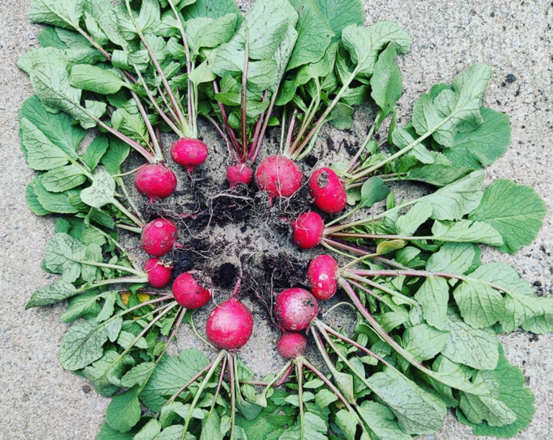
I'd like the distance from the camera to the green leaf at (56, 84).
39.2 cm
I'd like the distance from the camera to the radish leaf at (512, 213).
39.1 cm
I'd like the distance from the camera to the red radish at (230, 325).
38.5 cm
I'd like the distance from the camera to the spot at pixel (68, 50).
40.1 cm
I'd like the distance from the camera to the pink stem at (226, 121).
40.2 cm
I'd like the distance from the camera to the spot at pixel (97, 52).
40.5 cm
